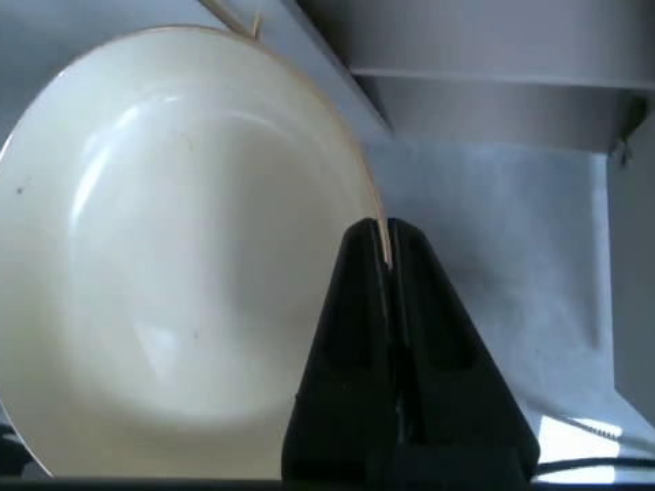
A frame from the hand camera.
Operator: how far is it the surface at x=315, y=296 to the surface at x=194, y=143
Robot: 7 centimetres
Operator: how far is it the surface at x=471, y=142 to the surface at x=161, y=416
Robot: 75 centimetres
Operator: how far is it the surface at x=3, y=254 to the surface at x=149, y=268
Robot: 5 centimetres
Operator: What's the depth to the surface at x=289, y=117?
Robot: 14 centimetres
Operator: Work out how far the surface at x=194, y=143 is from the camera's viewpoint.
Robot: 16 centimetres
Operator: Tell me how far into the scene the surface at x=315, y=296 sits, measured from the camera.
Robot: 15 centimetres
